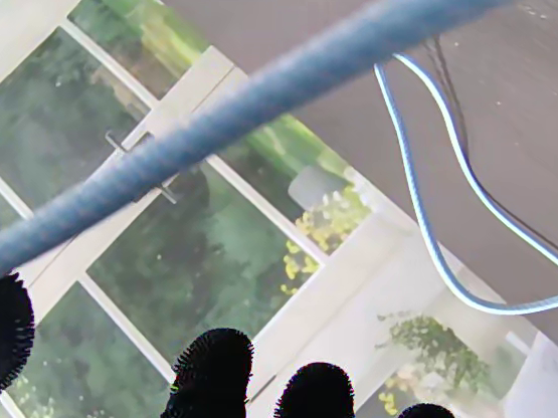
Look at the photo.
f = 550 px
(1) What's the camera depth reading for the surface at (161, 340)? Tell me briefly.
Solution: Roughly 59.6 cm from the viewpoint.
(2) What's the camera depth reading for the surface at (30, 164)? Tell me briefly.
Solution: Roughly 70.2 cm from the viewpoint.
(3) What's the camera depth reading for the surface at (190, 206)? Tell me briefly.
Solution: Roughly 62.2 cm from the viewpoint.
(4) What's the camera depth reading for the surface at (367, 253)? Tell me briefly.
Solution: Roughly 55.4 cm from the viewpoint.
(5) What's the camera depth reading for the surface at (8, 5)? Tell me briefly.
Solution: Roughly 76.9 cm from the viewpoint.
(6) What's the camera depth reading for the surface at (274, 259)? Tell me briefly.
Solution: Roughly 58.0 cm from the viewpoint.
